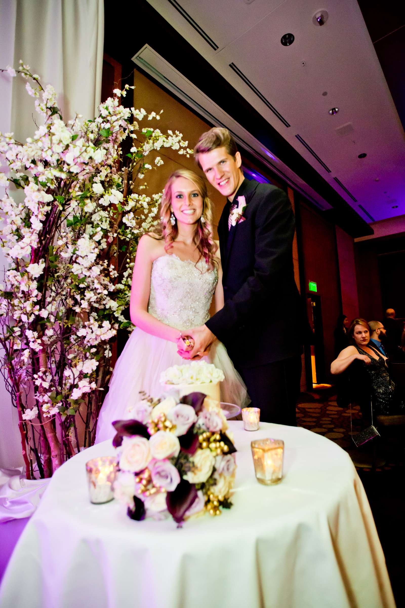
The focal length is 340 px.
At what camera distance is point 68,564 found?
0.66 meters

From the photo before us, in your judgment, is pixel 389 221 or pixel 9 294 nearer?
pixel 9 294

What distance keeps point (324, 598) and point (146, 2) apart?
4348 millimetres

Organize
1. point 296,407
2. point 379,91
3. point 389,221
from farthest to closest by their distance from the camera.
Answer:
1. point 389,221
2. point 296,407
3. point 379,91

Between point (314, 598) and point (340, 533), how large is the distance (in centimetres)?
13

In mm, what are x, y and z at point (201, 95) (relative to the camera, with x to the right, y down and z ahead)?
(-18, -2666, 4328)

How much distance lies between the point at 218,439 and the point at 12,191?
1952 mm

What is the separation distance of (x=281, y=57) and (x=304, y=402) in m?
5.27

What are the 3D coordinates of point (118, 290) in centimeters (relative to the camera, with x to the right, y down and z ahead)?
(-61, -10, 246)

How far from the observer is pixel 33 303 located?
1740 millimetres

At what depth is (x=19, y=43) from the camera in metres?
2.21

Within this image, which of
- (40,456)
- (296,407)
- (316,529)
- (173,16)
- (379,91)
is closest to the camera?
(316,529)

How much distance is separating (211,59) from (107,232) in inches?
122

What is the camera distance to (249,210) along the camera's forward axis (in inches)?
66.6

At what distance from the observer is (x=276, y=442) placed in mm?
818

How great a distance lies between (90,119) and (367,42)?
3.70 metres

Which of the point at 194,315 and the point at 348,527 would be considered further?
the point at 194,315

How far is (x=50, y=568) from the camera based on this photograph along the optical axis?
696 millimetres

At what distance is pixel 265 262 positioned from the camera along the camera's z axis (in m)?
1.54

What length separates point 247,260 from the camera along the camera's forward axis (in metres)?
1.69

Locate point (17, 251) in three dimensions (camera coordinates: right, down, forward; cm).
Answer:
(-88, -25, 161)

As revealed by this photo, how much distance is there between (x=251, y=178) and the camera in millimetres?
6199

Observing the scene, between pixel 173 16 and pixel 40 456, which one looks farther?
pixel 173 16
